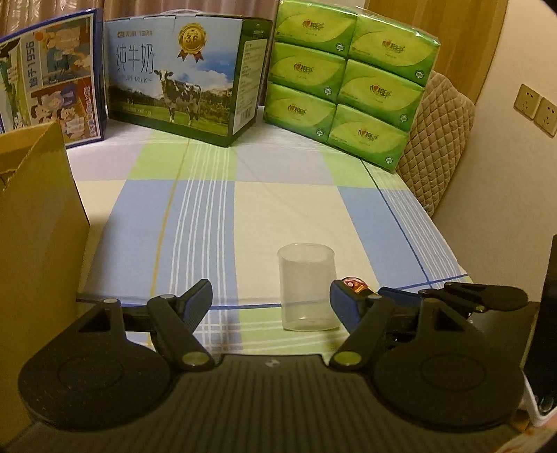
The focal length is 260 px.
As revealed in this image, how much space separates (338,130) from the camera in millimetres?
424

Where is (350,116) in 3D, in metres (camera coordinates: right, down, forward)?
(0.131, -0.174, 0.399)

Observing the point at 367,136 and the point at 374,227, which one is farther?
the point at 367,136

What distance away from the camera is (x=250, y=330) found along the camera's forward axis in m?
0.198

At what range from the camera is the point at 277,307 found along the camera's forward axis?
0.218m

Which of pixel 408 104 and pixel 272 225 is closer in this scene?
pixel 272 225

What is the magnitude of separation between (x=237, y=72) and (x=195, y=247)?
237 millimetres

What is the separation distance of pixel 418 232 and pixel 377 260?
0.103 m

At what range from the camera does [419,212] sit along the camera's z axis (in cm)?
36.3

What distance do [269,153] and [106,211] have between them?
25.3 centimetres

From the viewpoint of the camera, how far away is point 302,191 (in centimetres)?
34.3

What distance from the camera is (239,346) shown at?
0.187m

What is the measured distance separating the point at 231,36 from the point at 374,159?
1.008 feet

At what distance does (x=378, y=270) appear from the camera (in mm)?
267

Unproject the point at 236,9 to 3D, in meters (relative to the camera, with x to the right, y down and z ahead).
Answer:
(-0.171, -1.008, 0.935)

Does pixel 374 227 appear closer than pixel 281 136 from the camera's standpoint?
Yes

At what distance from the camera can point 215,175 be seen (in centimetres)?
33.7

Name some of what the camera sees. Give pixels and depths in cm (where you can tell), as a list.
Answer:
- open cardboard box [35,223]
- blue carton [52,77]
- clear plastic cup [307,288]
- cow [181,92]: 34.2 cm
